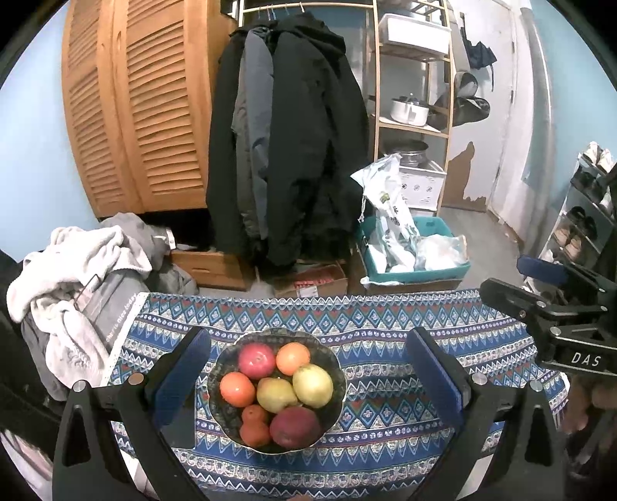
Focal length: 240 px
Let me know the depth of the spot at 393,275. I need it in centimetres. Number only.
62.5
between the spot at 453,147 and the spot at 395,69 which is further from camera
spot at 453,147
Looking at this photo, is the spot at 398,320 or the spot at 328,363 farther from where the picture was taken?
spot at 398,320
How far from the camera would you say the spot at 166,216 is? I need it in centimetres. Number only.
92.9
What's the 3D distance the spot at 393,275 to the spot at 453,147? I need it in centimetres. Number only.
138.7
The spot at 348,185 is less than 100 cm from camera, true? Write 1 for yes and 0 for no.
1
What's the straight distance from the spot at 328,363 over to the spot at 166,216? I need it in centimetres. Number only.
94.4
